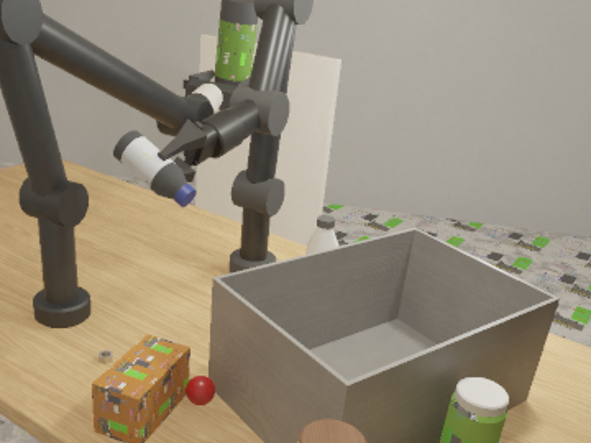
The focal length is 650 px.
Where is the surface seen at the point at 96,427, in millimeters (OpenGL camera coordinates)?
(-246, -254, -772)

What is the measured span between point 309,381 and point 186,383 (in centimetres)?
23.3

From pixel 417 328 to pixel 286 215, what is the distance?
1398mm

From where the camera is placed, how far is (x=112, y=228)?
1340 mm

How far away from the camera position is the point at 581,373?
3.323 ft

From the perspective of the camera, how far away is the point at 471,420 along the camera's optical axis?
0.724m

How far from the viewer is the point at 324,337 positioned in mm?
1001

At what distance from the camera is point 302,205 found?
7.816 ft

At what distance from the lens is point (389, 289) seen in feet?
3.483

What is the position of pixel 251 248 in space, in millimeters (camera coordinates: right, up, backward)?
(-79, -50, -1173)

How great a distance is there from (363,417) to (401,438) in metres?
0.097

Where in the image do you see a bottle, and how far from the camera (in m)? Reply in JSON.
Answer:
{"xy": [235, 40], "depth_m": 1.306}

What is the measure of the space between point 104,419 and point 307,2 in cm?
70.8

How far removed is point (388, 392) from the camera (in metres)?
0.692

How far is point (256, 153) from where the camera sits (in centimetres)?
111.5
